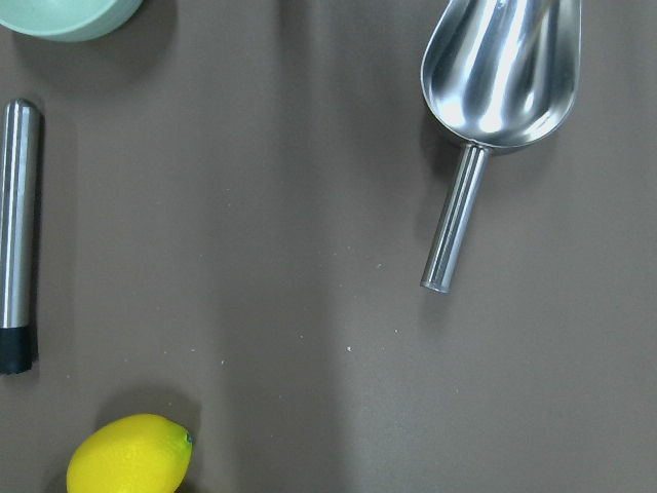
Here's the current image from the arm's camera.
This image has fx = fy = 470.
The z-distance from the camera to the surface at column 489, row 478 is 34.5 cm.
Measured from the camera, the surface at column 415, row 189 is 34.6 cm away.
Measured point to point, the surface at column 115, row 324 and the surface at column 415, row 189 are 25.3 cm apart.
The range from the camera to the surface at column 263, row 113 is 35.6 cm.
